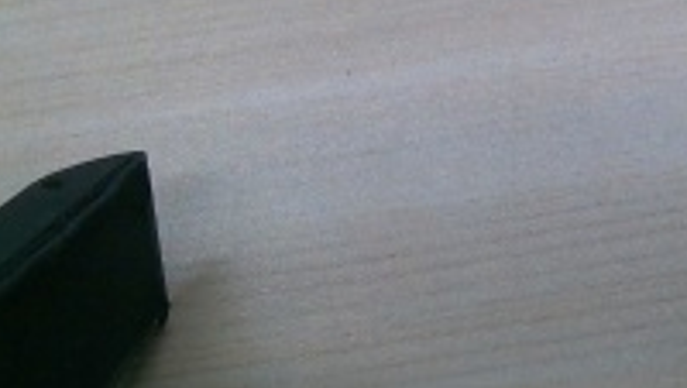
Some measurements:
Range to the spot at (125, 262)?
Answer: 3.4 in
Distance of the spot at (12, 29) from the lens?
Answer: 5.0 in
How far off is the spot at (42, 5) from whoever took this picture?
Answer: 5.0 in
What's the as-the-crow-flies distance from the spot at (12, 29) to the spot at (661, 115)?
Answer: 4.1 in
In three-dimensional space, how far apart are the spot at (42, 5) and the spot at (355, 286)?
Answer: 2.8 in
